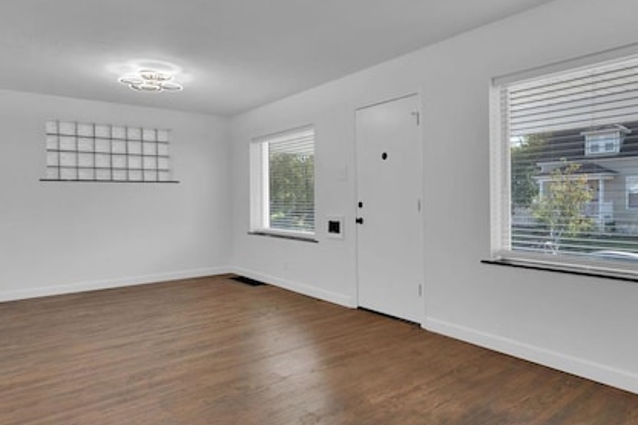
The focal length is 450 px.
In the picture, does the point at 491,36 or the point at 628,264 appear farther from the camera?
the point at 491,36

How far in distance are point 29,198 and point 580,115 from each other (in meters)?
5.62

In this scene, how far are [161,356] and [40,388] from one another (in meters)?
0.74

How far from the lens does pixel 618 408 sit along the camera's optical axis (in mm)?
2298

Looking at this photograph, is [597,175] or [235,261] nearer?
[597,175]

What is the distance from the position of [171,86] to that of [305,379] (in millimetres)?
3260

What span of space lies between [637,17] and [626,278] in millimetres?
1497

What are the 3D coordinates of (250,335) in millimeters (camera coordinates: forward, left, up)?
(3741, 554, -1016)

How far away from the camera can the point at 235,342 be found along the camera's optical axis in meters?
3.55

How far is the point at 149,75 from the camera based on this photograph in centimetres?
427

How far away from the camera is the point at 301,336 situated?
3.66 m

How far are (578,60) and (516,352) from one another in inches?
77.8

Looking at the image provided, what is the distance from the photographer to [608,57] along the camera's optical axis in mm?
2589

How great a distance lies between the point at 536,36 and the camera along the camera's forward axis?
2906mm

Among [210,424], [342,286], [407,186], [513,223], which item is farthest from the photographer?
[342,286]

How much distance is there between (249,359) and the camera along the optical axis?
3169 mm

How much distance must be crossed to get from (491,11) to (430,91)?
829mm

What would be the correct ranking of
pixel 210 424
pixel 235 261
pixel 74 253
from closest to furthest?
pixel 210 424, pixel 74 253, pixel 235 261

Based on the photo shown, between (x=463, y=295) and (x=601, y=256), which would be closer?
(x=601, y=256)

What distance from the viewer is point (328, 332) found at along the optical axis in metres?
3.77

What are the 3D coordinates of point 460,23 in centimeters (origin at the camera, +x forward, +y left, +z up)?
(317, -104, 137)

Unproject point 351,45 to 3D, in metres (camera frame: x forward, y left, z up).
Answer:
(3.65, -0.28, 1.38)

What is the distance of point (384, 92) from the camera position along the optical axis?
13.6ft
